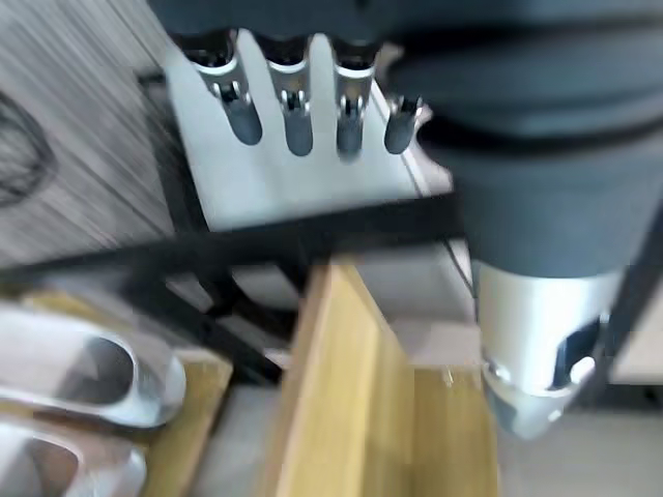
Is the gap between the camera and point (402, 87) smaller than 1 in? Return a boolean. False
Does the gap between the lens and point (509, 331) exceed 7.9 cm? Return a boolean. True
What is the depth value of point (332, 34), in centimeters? 6.6 cm.
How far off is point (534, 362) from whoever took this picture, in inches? 4.2 in.
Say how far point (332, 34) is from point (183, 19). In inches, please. 1.5 in.
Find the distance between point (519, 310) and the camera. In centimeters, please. 9.4 cm.
